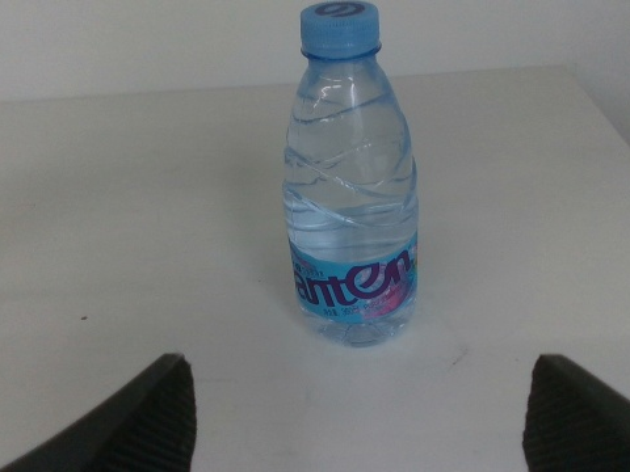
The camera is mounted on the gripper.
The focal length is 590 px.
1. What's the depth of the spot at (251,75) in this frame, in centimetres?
62.5 centimeters
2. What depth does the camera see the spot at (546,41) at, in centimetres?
59.2 centimeters
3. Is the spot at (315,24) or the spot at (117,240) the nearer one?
the spot at (315,24)
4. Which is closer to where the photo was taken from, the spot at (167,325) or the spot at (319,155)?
the spot at (319,155)
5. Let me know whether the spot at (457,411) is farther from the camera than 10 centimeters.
yes
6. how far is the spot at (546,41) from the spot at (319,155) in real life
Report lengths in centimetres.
43.9 centimeters
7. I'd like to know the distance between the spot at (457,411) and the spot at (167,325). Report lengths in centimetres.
16.9 centimeters
